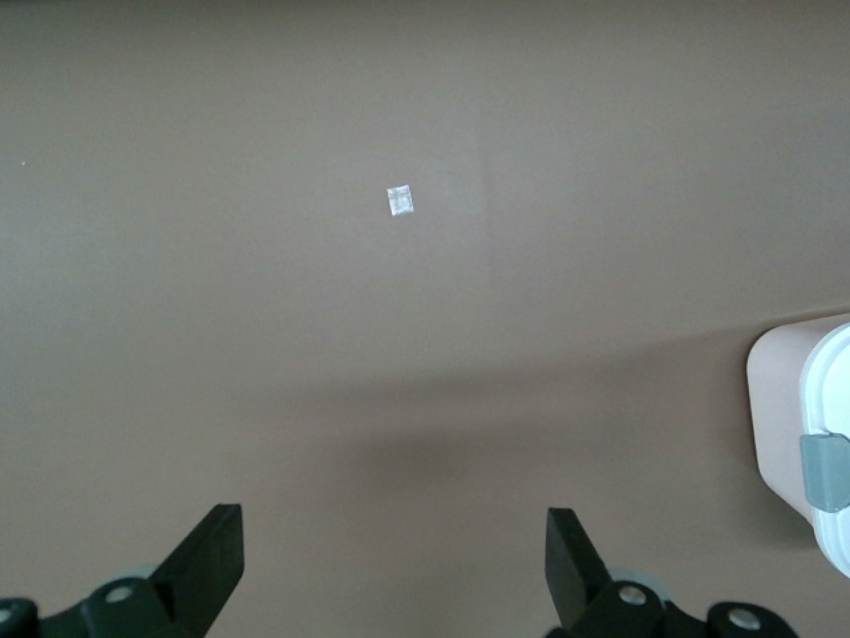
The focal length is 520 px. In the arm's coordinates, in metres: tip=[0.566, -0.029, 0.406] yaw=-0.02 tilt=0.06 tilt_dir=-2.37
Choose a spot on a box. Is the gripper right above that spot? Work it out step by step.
Box: at (805, 425)
Where the gripper would land: (435, 333)
Gap right in the picture ≈ 0.314 m
Gap up in the picture ≈ -0.062 m
Picture right, in the arm's axes = (cos(yaw), sin(yaw)) = (cos(-0.02), sin(-0.02)) = (1.000, -0.020)
Picture up, in the arm's axes = (-sin(yaw), cos(yaw)) = (0.020, 1.000)
Move = gap right × picture right + gap up × picture up = 0.314 × (1.000, -0.020) + (-0.062) × (0.020, 1.000) = (0.313, -0.068) m
Goal = tip + move = (0.566, -0.029) + (0.313, -0.068) = (0.879, -0.097) m
Length of the move = √(0.313² + (-0.068)²) = 0.320 m
Lined up (within 0.02 m)? 0.320 ≥ 0.02, so no
